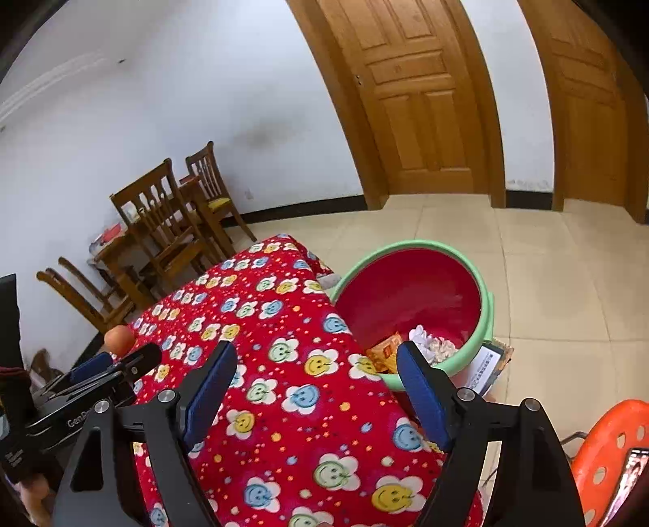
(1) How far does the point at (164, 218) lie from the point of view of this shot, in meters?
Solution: 1.175 m.
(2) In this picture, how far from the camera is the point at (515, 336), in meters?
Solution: Estimated at 0.666 m.
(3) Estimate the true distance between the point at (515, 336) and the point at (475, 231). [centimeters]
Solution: roughly 69.8 cm
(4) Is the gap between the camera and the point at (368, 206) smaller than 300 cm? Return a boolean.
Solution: true
